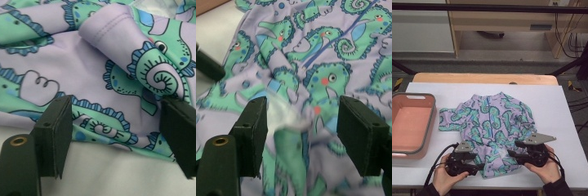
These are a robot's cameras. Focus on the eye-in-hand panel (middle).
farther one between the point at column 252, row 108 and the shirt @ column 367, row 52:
The shirt @ column 367, row 52
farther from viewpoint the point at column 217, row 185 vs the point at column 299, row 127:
The point at column 299, row 127
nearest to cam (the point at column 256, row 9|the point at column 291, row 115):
The point at column 291, row 115
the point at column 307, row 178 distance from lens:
146 millimeters
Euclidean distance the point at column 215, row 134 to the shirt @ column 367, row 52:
192 millimeters
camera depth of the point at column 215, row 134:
167 millimeters
